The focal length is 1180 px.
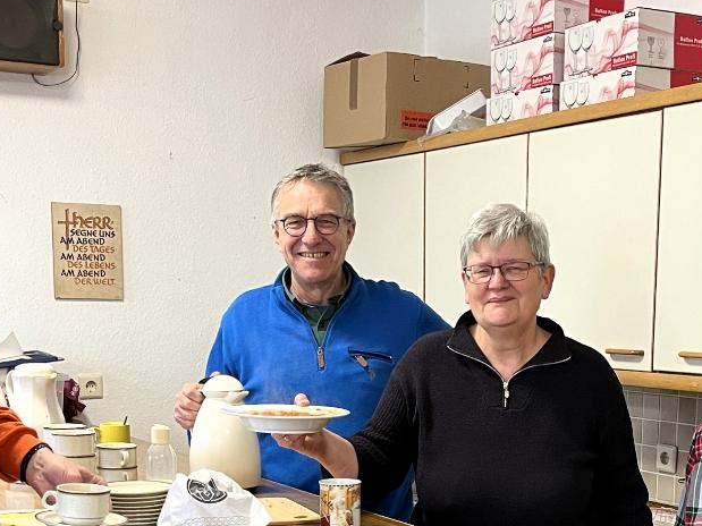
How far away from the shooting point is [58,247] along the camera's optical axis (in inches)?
158

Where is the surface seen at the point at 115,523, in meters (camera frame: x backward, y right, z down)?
(-1.94, -0.38, 0.42)

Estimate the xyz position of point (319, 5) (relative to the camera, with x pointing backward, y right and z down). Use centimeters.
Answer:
(-439, -12, -96)

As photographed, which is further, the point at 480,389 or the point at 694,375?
the point at 694,375

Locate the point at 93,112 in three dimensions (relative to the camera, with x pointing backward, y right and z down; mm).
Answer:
(-4056, -871, -510)

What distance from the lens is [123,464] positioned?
2.40m

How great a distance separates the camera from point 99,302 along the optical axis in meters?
4.07

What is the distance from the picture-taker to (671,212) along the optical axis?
9.43ft

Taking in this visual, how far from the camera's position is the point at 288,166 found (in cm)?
439

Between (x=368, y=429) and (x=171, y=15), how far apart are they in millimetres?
2306

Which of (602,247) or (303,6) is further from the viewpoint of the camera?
(303,6)

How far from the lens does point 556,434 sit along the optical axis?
216cm

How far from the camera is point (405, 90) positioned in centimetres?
392

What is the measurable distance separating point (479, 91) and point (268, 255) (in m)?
1.04

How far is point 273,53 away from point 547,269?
91.5 inches

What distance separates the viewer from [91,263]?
4052mm

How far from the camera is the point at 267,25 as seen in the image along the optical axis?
4.31 meters

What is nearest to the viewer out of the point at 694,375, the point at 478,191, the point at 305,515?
the point at 305,515

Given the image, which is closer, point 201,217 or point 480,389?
point 480,389

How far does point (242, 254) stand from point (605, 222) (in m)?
1.65

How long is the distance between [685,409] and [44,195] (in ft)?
7.16

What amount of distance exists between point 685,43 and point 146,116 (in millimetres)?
1907

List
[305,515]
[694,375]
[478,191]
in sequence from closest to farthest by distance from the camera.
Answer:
1. [305,515]
2. [694,375]
3. [478,191]
